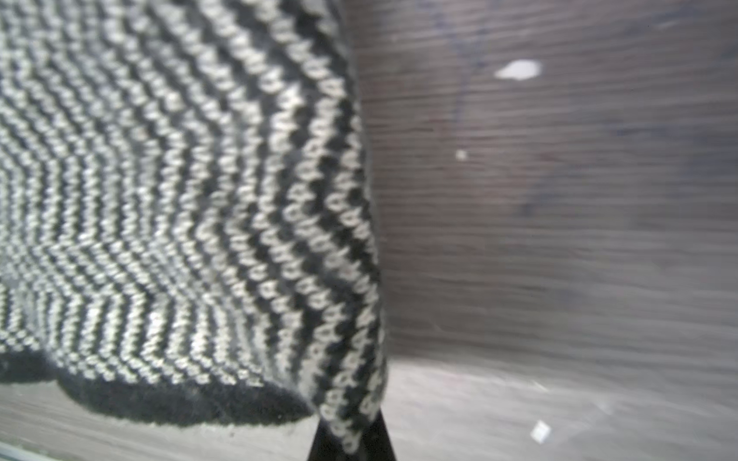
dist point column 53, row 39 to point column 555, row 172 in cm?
It's about 13 centimetres.

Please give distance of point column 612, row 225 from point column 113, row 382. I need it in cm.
Roughly 17 centimetres.

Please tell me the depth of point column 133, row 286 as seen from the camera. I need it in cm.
Depth: 9 centimetres.

